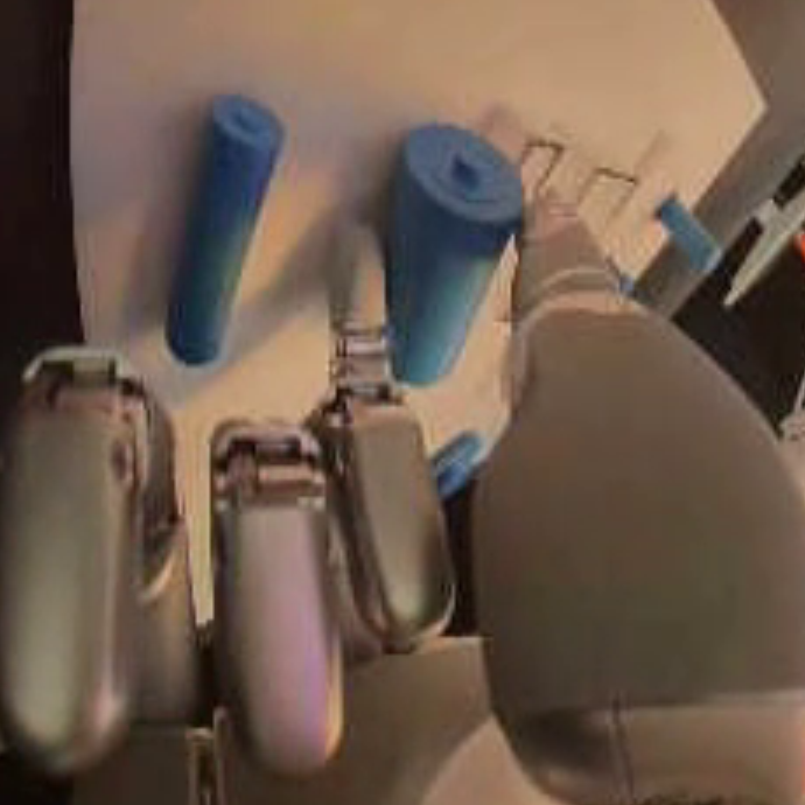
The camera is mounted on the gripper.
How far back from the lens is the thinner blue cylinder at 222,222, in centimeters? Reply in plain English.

Relative to the camera, the thinner blue cylinder at 222,222 sits at a depth of 8.0 centimeters.

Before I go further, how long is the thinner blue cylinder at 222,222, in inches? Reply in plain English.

The longest visible dimension of the thinner blue cylinder at 222,222 is 2.0 inches.

